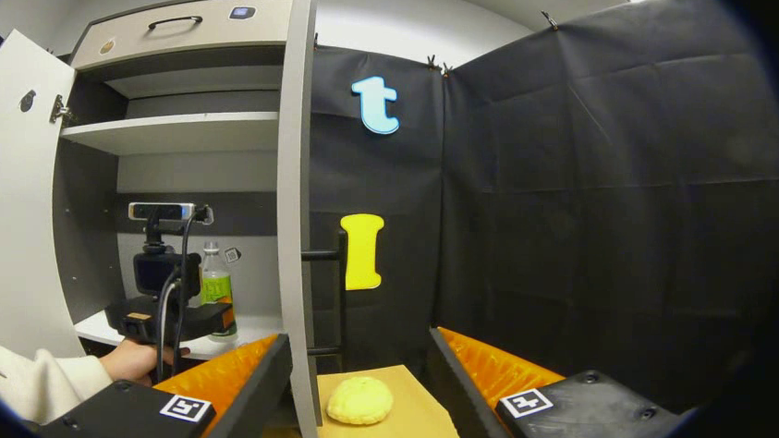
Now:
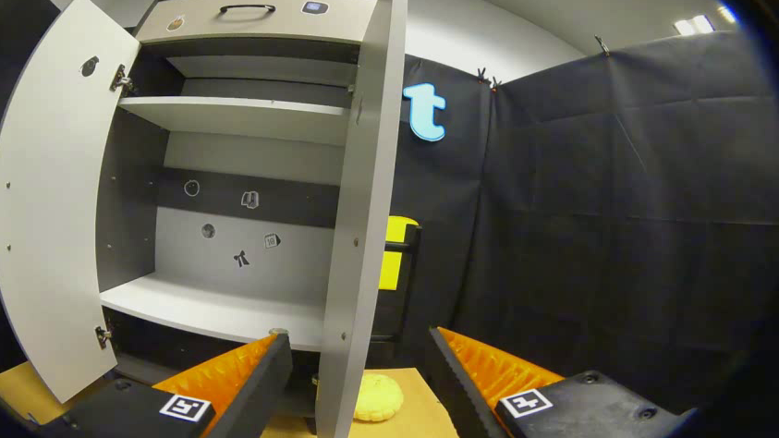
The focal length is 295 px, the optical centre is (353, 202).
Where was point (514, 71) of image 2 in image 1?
[466, 56]
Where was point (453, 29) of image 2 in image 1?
[398, 19]
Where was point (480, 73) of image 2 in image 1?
[430, 60]
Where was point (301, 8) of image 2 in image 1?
[228, 15]
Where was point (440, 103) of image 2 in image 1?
[391, 94]
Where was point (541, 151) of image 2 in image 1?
[498, 132]
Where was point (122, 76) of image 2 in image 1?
[60, 106]
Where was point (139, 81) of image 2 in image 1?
[80, 109]
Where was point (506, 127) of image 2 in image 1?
[462, 112]
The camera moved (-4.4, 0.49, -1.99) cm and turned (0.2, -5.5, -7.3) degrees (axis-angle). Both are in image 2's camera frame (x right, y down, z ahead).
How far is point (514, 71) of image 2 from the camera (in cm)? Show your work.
Match in image 1: (466, 56)
Lens distortion: too large to triangulate
Depth ≈ 152.0 cm
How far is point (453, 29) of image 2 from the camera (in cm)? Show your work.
Match in image 1: (398, 19)
Lens distortion: too large to triangulate
Depth ≈ 145.4 cm
